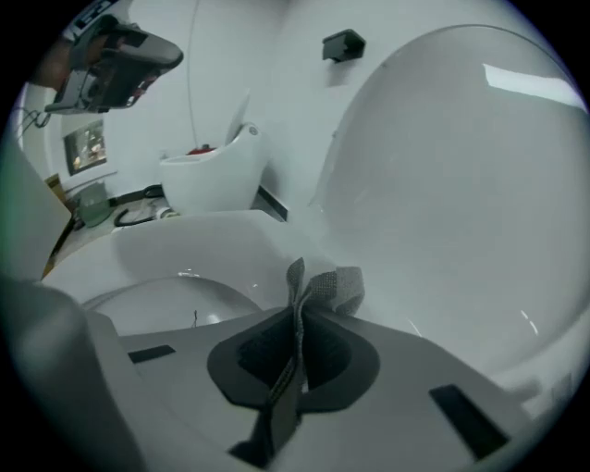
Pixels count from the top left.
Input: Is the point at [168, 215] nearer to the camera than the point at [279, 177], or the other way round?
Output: point at [168, 215]
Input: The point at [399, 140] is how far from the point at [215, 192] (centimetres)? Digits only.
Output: 86.0
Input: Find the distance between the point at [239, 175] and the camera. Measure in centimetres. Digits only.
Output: 74.0
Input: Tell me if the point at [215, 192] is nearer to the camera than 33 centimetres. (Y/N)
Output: N
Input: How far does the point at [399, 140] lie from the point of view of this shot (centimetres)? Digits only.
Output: 12.5
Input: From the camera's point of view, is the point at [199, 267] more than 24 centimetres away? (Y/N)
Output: N
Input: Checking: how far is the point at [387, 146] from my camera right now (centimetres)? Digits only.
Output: 13.9
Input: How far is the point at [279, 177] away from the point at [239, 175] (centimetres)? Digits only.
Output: 39.1
